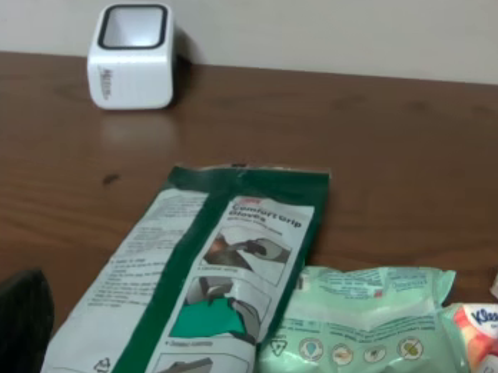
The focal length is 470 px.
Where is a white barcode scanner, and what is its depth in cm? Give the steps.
Pixel: (130, 53)
Edges: (89, 56), (173, 56)
Span in the image = 173 − 89 = 84 px
Real span ≈ 8.8 cm
Distance from the camera = focal length × real span / span in the image = 470 × 8.8 / 84 = 49.2 cm
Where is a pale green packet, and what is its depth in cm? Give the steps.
Pixel: (362, 332)
Edges: (279, 327), (455, 327)
Span in the image = 455 − 279 = 176 px
Real span ≈ 9.5 cm
Distance from the camera = focal length × real span / span in the image = 470 × 9.5 / 176 = 25.4 cm
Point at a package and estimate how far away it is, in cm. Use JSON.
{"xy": [172, 319], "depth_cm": 25.3}
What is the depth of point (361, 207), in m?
0.383
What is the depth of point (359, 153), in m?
0.452
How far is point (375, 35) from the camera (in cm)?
58.7
